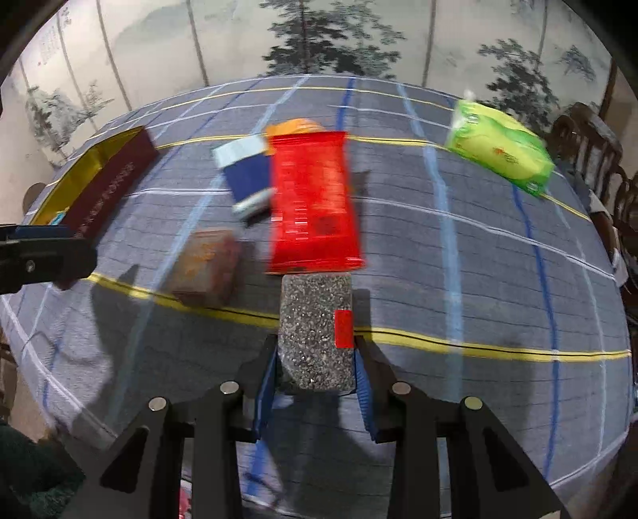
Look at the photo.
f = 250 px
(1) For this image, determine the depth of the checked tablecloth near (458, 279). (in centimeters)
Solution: 14.8 cm
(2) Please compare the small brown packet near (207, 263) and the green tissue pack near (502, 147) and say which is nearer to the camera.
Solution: the small brown packet
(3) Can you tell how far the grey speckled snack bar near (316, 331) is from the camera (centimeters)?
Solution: 10.5 cm
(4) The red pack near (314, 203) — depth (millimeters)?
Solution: 157 mm
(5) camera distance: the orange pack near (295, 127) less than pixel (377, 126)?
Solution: yes
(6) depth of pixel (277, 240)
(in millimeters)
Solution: 154 mm
